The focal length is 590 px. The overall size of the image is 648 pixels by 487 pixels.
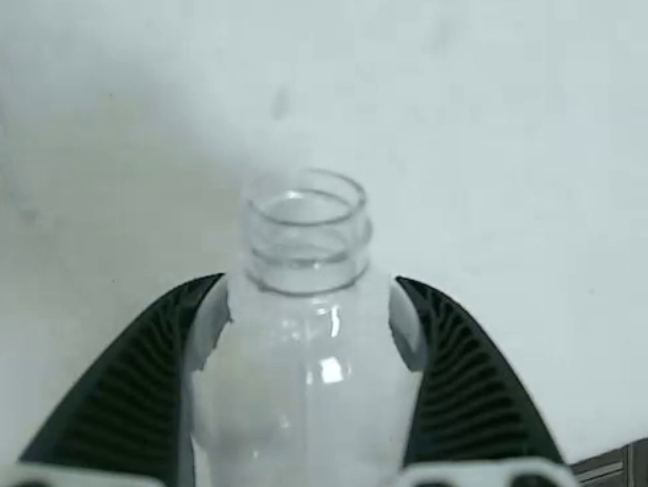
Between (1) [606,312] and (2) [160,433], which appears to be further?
(1) [606,312]

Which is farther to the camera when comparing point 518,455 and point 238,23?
point 238,23

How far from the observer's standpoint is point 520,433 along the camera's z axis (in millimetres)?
88

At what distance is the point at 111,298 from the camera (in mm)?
155

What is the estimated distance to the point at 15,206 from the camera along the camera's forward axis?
0.144 meters

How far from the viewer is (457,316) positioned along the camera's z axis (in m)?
0.113

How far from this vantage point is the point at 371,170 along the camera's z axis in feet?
0.504

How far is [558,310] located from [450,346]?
0.271 feet

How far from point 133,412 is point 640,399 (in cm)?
16.5

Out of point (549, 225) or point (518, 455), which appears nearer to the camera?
point (518, 455)

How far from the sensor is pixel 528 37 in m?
0.147

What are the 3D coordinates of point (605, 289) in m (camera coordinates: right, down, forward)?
(0.082, 0.013, 0.174)

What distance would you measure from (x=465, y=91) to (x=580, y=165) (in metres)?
0.039

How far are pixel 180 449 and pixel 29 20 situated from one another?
101 mm

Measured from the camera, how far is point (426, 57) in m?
0.145

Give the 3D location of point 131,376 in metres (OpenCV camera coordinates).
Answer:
(-0.030, 0.021, 0.094)

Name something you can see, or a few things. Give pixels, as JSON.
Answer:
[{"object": "uncapped bottle", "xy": [306, 376]}]

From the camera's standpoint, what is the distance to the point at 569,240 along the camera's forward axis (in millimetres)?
167
